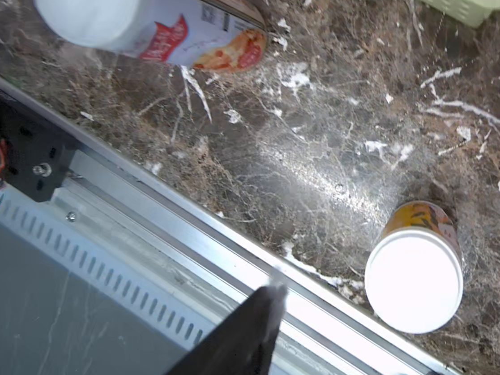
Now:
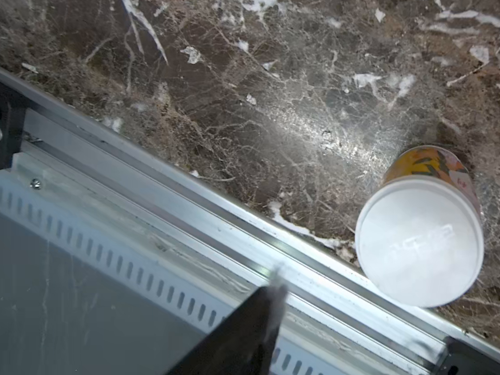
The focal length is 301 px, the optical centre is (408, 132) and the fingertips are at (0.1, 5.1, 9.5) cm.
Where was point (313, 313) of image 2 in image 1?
[312, 347]
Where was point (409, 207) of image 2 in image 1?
[408, 252]
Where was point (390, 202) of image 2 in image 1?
[393, 247]
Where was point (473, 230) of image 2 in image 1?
[456, 273]
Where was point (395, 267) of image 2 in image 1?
[395, 300]
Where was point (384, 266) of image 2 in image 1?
[386, 299]
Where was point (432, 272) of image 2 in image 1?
[422, 307]
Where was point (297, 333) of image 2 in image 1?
[295, 366]
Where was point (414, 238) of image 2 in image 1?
[411, 278]
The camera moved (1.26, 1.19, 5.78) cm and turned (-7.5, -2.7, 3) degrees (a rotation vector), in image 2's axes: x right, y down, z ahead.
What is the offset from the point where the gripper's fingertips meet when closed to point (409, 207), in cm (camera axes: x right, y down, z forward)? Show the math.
Match in image 1: (408, 252)
Lens distortion: small
Without the rotation = (408, 252) rotated by (7.5, 2.7, -3) degrees = (427, 208)
Disparity in x = 427 - 409 = 18 px
Pixels from centre = 427 - 408 = 19 px
Depth = (focal length * move right - pixels from centre * move ahead) / disparity = (301 * 1.26 - 19 * 5.78) / 18 = (379.26 - 109.82) / 18 = 269.44 / 18 = 15.0 cm
Right of the camera: about 0.0 cm
Down from the camera: about 3.4 cm
Offset = (right, down, depth) - fingertips = (0.0, 3.4, 15.0) - (0.1, 5.1, 9.5) = (-0.1, -1.7, 5.5) cm
Between the fingers? no
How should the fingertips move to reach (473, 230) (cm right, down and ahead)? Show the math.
Match in image 1: (456, 273)
Lens distortion: small
Without the rotation = (456, 273) rotated by (7.5, 2.7, -3) degrees = (474, 226)
Disparity in y = 226 - 230 = -4 px, too small to triangulate
Depth by eye: about 14.8 cm
Right of the camera: about 3.2 cm
Down from the camera: about 4.4 cm
Offset = (right, down, depth) - fingertips = (3.2, 4.4, 14.8) - (0.1, 5.1, 9.5) = (3.1, -0.7, 5.3) cm
Between the fingers? no
